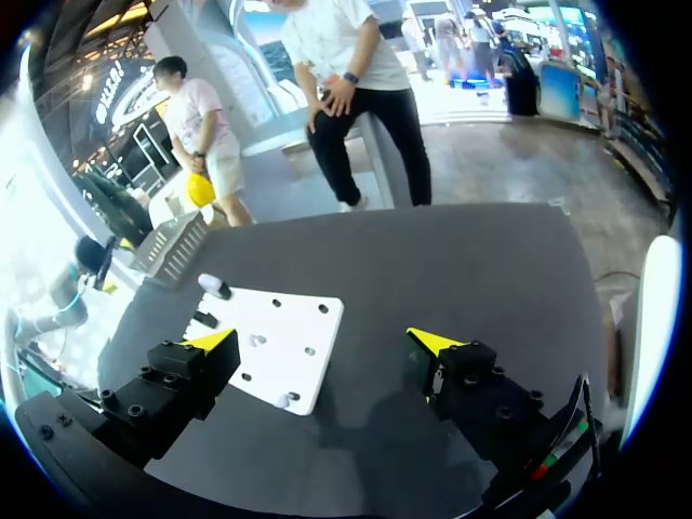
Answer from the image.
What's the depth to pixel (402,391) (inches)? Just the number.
7.9
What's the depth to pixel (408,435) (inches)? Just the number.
6.5
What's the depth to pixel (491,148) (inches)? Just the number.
58.9
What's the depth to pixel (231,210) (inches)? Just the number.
50.4
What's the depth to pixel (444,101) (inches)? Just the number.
84.1
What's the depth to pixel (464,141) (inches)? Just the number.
67.0
